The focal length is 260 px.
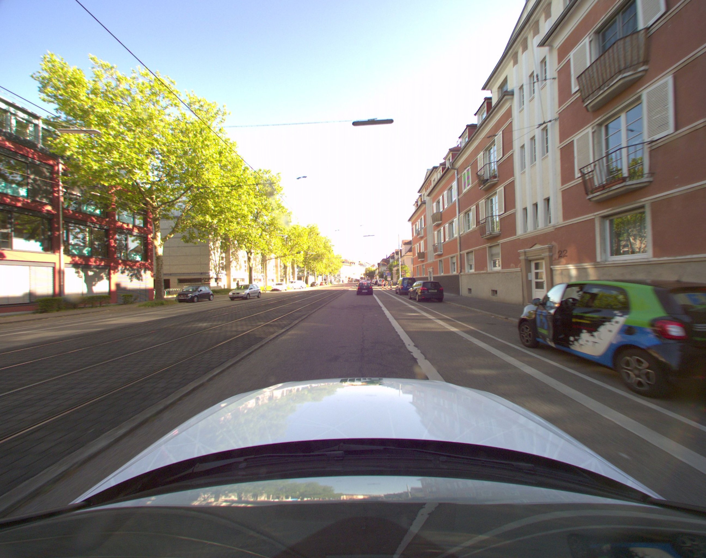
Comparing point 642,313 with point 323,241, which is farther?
point 323,241

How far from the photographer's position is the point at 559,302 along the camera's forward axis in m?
5.53

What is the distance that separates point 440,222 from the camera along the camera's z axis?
26.8 m

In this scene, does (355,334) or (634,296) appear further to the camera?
(355,334)

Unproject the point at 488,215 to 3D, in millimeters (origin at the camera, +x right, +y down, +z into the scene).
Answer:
(8385, -3911, 16964)

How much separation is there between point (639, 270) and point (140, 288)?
1290 inches

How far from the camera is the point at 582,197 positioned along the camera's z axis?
31.8ft

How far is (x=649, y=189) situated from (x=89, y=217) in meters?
31.1

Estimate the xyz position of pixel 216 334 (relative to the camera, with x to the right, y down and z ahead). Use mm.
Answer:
(-3895, 1539, 7267)

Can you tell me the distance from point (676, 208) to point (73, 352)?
1462cm

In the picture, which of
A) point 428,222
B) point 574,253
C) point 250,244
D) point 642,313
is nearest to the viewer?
point 642,313

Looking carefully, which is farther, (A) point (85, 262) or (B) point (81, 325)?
(A) point (85, 262)

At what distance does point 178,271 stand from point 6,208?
809 inches

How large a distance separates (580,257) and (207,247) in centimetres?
3819

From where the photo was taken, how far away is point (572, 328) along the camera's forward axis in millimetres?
4587

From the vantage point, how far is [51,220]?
17.6m

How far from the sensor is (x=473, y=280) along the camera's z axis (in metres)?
19.3

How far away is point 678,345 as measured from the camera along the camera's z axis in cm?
324

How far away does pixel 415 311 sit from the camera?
12903 mm

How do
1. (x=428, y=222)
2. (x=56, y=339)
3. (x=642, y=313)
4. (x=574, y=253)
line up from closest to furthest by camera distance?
(x=642, y=313)
(x=56, y=339)
(x=574, y=253)
(x=428, y=222)

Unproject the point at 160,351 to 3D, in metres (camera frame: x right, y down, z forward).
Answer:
(-4.12, 1.52, 5.50)

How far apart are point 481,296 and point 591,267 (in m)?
8.97

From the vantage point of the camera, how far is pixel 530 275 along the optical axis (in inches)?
509
